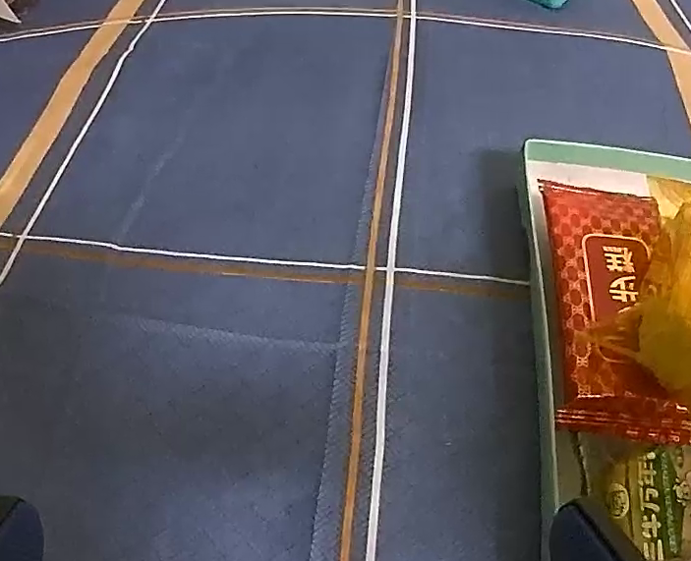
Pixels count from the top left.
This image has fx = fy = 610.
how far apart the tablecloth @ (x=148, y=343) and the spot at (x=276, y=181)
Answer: approximately 11.2 cm
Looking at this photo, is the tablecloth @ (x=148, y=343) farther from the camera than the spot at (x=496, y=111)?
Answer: nope
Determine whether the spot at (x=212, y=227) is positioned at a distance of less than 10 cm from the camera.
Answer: nope
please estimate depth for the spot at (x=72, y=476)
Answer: approximately 22.5 cm
